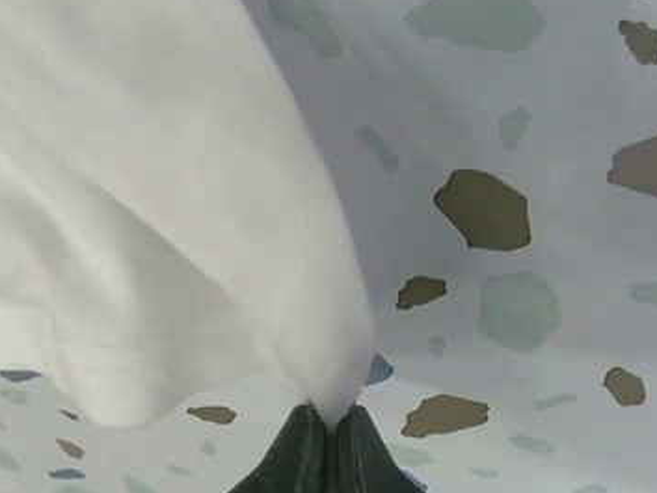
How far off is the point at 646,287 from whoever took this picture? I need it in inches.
5.7 in
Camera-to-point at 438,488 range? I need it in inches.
8.2 in
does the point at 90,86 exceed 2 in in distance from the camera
yes
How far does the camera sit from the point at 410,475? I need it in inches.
8.1 in
